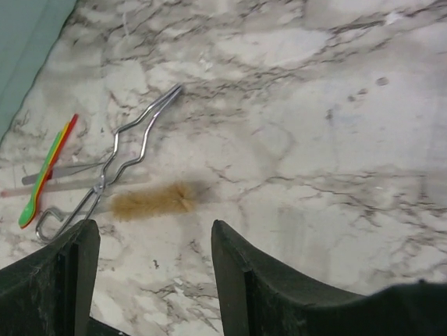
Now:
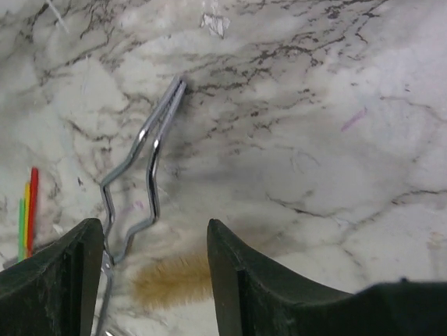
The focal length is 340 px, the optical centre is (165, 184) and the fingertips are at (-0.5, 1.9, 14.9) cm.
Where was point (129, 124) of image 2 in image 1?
[144, 103]
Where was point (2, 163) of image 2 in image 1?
[55, 106]
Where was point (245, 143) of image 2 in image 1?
[203, 129]
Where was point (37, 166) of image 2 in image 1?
[78, 114]
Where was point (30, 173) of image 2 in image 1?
[71, 117]
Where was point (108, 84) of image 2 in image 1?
[141, 77]
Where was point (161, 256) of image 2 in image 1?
[135, 190]
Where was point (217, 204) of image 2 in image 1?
[179, 162]
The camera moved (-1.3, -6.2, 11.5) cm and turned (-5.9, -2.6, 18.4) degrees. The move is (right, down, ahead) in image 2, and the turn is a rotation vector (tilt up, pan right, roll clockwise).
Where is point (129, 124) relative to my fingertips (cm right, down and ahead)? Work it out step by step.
In image 1: (144, 103)
Lens distortion: small
With the camera's turn undone = (144, 103) rotated by (5.9, 2.6, -18.4) degrees = (128, 75)
Shift in y = 75 - 124 = -49 px
Pixels from centre = 75 - 184 = -109 px
Depth = (focal length * move down - pixels from centre * move ahead) / shift = (340 * (-6.2) - (-109) * 11.5) / (-49) = (-2108 - (-1253.5)) / (-49) = -854.5 / (-49) = 17.4 cm
Right of the camera = (x - centre x) * depth / focal length = (129 - 165) * 17.4 / 340 = -1.8 cm
Down from the camera = (y - centre y) * depth / focal length = (124 - 184) * 17.4 / 340 = -3.1 cm
Offset = (right, down, depth) - fingertips = (-1.8, -3.1, 17.4) - (-0.5, 1.9, 14.9) = (-1.3, -5.0, 2.5) cm
Between the fingers? no
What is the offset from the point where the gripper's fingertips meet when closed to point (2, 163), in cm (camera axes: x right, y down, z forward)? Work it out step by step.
In image 1: (55, 106)
Lens distortion: small
With the camera's turn undone = (55, 106) rotated by (5.9, 2.6, -18.4) degrees = (45, 107)
Shift in y = 107 - 163 = -56 px
Pixels from centre = 107 - 184 = -77 px
Depth = (focal length * move down - pixels from centre * move ahead) / shift = (340 * (-6.2) - (-77) * 11.5) / (-56) = (-2108 - (-885.5)) / (-56) = -1222.5 / (-56) = 21.8 cm
Right of the camera = (x - centre x) * depth / focal length = (2 - 165) * 21.8 / 340 = -10.5 cm
Down from the camera = (y - centre y) * depth / focal length = (163 - 184) * 21.8 / 340 = -1.3 cm
Offset = (right, down, depth) - fingertips = (-10.5, -1.3, 21.8) - (-0.5, 1.9, 14.9) = (-10.0, -3.2, 6.9) cm
Between the fingers? no
